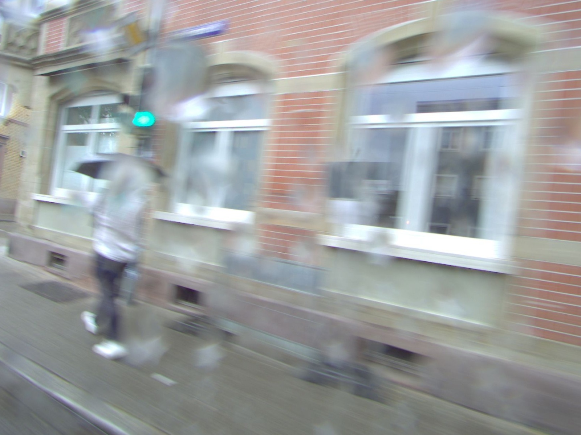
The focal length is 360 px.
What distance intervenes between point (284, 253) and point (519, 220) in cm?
230

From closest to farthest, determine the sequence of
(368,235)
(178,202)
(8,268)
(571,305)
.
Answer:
(571,305)
(368,235)
(178,202)
(8,268)

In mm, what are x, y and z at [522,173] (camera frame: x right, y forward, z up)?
(2019, 3203, 372)

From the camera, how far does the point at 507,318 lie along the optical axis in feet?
10.1

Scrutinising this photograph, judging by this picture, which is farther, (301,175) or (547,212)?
(301,175)

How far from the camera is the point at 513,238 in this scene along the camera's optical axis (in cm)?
314

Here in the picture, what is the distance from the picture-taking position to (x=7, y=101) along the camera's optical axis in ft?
60.5

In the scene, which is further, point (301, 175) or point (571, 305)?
point (301, 175)

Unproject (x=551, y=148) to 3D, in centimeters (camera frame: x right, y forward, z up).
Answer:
(217, 307, 55)

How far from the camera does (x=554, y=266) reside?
297cm

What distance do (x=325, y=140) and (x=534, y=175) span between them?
1985 millimetres

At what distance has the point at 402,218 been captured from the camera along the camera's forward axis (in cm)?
461

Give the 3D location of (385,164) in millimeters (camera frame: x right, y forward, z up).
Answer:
(1821, 6953, 986)

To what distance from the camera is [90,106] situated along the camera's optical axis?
21.6ft

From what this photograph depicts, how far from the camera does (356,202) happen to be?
331 cm

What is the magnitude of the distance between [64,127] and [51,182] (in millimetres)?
1079

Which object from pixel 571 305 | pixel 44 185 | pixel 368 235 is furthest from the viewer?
pixel 44 185

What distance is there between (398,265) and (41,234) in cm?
640

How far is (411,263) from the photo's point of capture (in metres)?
3.52

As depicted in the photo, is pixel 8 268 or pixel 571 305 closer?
pixel 571 305

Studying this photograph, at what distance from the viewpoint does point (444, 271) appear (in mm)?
3408

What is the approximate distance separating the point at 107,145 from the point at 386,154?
5.18 m

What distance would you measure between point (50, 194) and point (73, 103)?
1.76 metres
